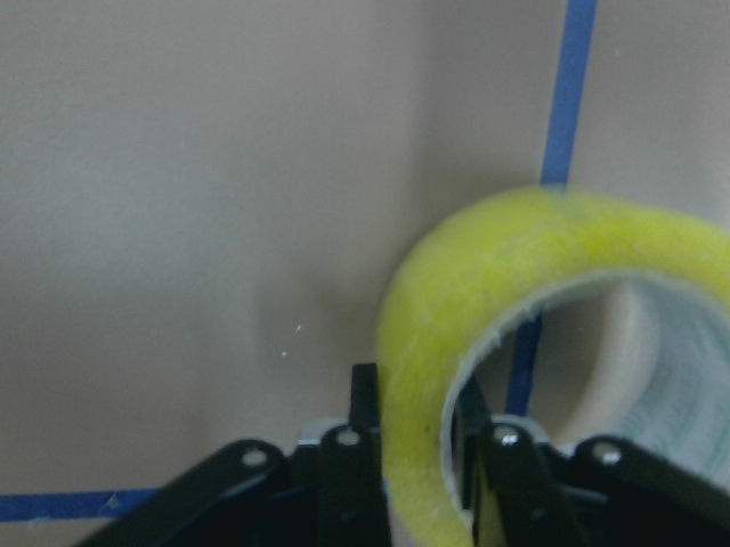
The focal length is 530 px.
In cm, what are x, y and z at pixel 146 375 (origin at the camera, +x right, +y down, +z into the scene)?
(-7.2, 3.3, 16.9)

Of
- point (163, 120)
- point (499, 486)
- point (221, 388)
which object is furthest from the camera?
point (221, 388)

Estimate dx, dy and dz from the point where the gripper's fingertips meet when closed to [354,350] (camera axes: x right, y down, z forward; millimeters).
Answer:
(-18, -12, 20)

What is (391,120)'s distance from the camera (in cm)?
16.4

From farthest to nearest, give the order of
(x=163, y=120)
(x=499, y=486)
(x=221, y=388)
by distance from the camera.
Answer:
(x=221, y=388) > (x=163, y=120) > (x=499, y=486)

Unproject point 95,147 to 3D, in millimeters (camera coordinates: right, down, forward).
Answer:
(-79, -35, 152)

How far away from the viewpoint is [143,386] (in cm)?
17.0

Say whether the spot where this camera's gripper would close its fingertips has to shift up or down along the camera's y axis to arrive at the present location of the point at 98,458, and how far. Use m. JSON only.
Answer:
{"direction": "down", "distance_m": 0.022}

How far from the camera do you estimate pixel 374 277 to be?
17.5cm

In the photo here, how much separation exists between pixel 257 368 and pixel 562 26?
0.15 meters

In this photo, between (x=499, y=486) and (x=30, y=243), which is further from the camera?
(x=30, y=243)

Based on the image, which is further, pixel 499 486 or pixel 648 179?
pixel 648 179

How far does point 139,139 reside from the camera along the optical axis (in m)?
0.15

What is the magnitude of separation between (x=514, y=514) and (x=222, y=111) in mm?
130

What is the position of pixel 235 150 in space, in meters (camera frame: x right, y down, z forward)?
(-0.041, -0.036, 0.159)

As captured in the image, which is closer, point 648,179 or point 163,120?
point 163,120

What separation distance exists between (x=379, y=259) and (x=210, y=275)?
2.10 inches

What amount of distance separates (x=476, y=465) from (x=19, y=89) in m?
0.15

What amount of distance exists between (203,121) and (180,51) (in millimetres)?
20

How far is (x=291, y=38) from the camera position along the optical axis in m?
0.15

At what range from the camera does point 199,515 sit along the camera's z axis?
0.299 ft

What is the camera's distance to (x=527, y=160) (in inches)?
6.90

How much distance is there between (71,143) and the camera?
0.15m

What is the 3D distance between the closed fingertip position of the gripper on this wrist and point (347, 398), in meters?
0.03

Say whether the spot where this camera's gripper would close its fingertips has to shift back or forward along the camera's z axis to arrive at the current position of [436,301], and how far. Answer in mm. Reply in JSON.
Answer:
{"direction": "back", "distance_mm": 36}

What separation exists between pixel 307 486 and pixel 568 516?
45 millimetres

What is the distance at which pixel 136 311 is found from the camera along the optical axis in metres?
0.16
